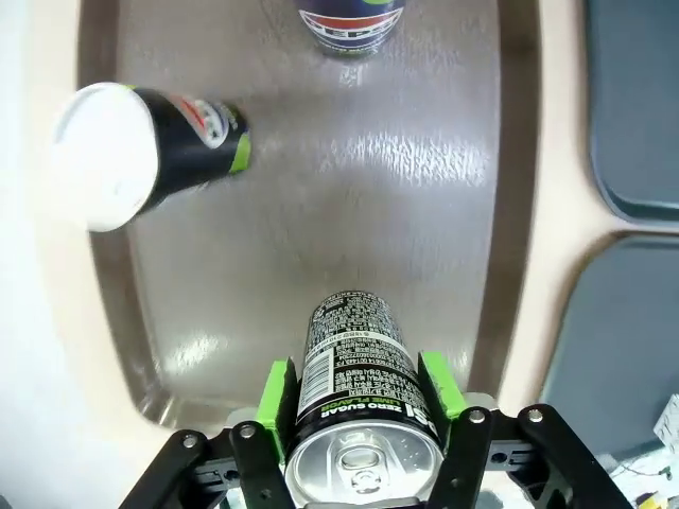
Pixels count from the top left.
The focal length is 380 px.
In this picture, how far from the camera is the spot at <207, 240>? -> Roughly 24.4 cm
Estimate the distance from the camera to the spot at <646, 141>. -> Roughly 21.3 cm
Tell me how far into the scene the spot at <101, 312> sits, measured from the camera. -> Roughly 26.7 cm
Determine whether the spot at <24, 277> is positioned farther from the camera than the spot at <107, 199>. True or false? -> True
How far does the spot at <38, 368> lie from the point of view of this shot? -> Roughly 29.5 cm
